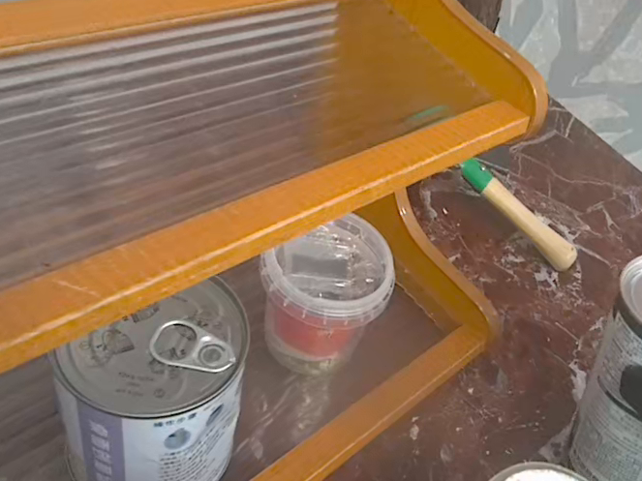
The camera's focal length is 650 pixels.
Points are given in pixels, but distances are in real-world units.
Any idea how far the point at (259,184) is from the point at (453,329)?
about 214 mm
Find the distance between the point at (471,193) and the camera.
about 543 mm
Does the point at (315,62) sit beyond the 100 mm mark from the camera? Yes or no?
yes
